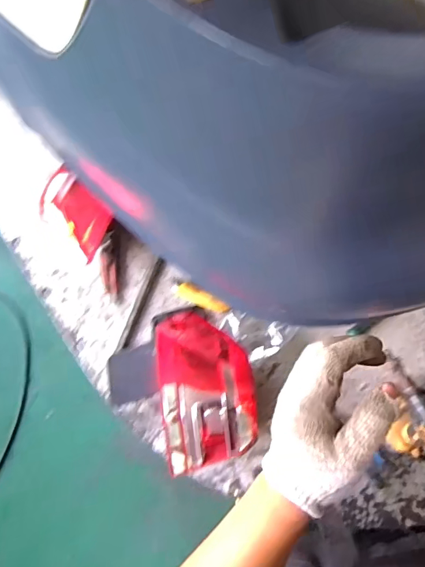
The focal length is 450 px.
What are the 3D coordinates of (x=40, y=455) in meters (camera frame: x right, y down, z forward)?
(-0.569, 0.571, 1.479)

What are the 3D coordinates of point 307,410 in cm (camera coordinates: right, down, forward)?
(7.9, 10.6, 37.1)

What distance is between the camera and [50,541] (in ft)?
4.82

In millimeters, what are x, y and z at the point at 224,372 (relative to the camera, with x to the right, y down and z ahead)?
(22, 167, 840)

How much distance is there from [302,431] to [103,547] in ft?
4.66

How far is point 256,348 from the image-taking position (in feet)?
3.01

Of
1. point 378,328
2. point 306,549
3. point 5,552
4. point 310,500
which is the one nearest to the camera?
point 310,500

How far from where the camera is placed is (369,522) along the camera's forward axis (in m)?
0.86

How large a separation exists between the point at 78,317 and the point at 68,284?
8.1 cm

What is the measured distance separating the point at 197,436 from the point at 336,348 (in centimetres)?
51.7

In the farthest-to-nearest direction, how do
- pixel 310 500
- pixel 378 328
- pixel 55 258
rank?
pixel 55 258 → pixel 378 328 → pixel 310 500

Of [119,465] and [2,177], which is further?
[119,465]

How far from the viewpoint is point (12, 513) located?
1430 mm

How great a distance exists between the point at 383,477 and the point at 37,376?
1125mm

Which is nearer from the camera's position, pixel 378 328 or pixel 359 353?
pixel 359 353

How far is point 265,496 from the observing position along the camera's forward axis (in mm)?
397

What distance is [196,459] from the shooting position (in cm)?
82.4

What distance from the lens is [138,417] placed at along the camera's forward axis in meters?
0.94

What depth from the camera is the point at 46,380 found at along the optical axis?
59.58 inches

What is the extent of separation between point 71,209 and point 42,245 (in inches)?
5.94

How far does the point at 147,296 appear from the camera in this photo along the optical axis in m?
1.02

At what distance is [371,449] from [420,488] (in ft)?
2.12

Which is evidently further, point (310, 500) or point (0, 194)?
point (0, 194)
